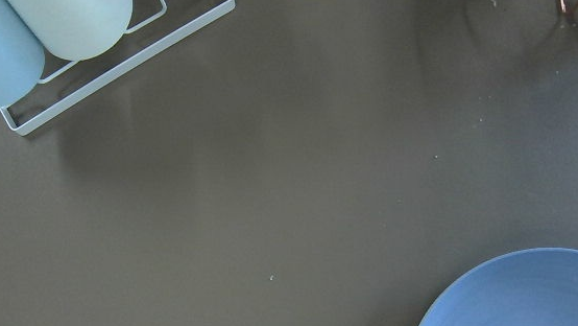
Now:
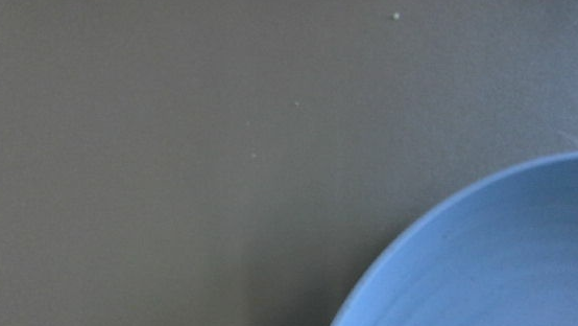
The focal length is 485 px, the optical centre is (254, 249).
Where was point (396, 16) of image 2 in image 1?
[434, 156]
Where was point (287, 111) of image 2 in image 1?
[393, 205]
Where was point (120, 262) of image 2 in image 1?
[334, 277]
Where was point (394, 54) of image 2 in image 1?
[436, 173]
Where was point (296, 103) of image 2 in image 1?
[396, 201]
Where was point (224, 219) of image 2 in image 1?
[373, 254]
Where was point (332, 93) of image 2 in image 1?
[411, 194]
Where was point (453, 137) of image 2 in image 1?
[469, 203]
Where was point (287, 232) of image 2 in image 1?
[400, 255]
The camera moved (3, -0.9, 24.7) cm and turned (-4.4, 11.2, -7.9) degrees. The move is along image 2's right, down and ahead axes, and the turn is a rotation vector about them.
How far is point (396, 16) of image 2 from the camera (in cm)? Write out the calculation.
Match in image 1: (434, 156)
Lens distortion: small
With the camera's turn undone = (434, 156) rotated by (4.4, -11.2, 7.9) degrees = (347, 141)
Parallax in y = 141 - 16 = 125 px
Pixels from centre = 141 - 249 = -108 px
Depth = (focal length · move down - pixels from centre · move ahead) / parallax = (485 · (-0.9) - (-108) · 24.7) / 125 = (-436.5 - (-2667.6)) / 125 = 2231.1 / 125 = 17.8 cm
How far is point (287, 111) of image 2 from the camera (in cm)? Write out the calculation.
Match in image 1: (393, 205)
Lens distortion: small
With the camera's turn undone = (393, 205) rotated by (4.4, -11.2, 7.9) degrees = (303, 182)
Parallax in y = 182 - 111 = 71 px
Pixels from centre = 182 - 249 = -67 px
Depth = (focal length · move down - pixels from centre · move ahead) / parallax = (485 · (-0.9) - (-67) · 24.7) / 71 = (-436.5 - (-1654.9)) / 71 = 1218.4 / 71 = 17.2 cm
